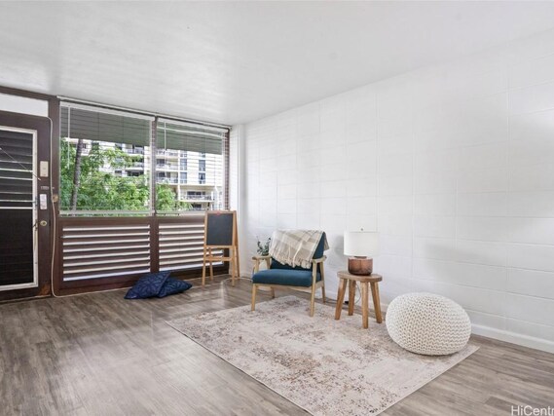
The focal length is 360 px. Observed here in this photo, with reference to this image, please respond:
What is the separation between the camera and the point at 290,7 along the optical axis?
8.14ft

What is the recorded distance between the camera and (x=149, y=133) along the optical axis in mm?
5146

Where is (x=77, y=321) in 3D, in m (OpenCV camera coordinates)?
(-1.92, 1.09, 3.46)

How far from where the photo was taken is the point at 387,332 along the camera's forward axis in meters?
3.11

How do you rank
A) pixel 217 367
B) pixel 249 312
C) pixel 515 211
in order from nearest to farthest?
pixel 217 367, pixel 515 211, pixel 249 312

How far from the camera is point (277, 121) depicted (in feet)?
17.1

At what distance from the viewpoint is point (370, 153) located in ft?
13.0

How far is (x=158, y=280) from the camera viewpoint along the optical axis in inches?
179

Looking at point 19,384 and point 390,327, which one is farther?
point 390,327

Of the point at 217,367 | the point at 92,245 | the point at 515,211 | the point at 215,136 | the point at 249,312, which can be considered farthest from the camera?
the point at 215,136

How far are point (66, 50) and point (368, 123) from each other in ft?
9.87

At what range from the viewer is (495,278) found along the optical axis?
9.84ft

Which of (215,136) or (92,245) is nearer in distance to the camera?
(92,245)

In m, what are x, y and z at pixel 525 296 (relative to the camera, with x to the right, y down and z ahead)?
(1.98, 0.71, 2.84)

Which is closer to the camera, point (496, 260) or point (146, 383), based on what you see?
point (146, 383)

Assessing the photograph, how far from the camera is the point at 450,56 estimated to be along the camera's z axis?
3228 millimetres

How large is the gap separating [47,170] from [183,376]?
3.31m

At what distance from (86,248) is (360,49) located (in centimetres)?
396

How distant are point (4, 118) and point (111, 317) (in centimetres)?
255

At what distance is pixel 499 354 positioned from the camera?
2.67 metres

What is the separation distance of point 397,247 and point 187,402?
252 cm

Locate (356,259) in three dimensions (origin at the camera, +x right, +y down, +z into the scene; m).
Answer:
(0.76, 0.49, 3.42)

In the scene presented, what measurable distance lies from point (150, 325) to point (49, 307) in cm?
146
